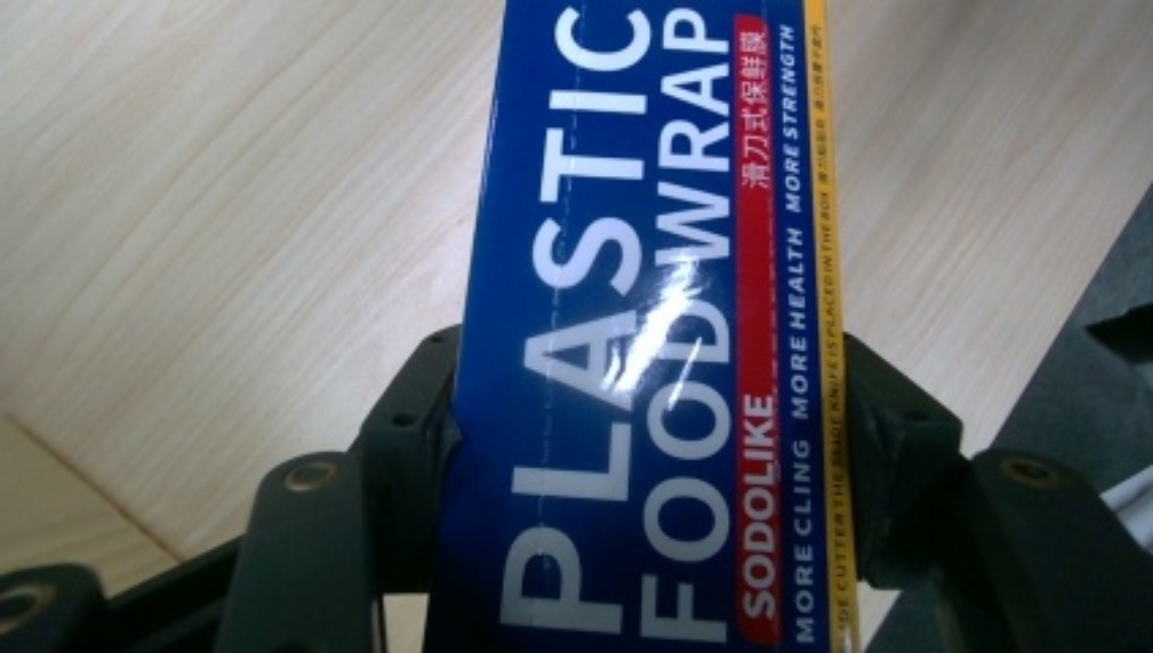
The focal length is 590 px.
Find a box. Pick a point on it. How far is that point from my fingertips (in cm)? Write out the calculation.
Where the fingertips would meet: pixel (627, 366), depth ≈ 11.4 cm
Box: pixel (645, 521), depth ≈ 7.9 cm
Ahead = object depth − fingertip depth = 7.9 − 11.4 = -3.5 cm
Right of the fingertips ≈ 0.0 cm
Down from the fingertips ≈ 1.8 cm
Straight-line distance = √(ahead² + right² + down²) = √((-3.5)² + 0.0² + 1.8²) = 3.9 cm
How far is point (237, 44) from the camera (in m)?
0.260
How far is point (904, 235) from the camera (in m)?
0.290
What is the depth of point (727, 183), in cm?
9.3
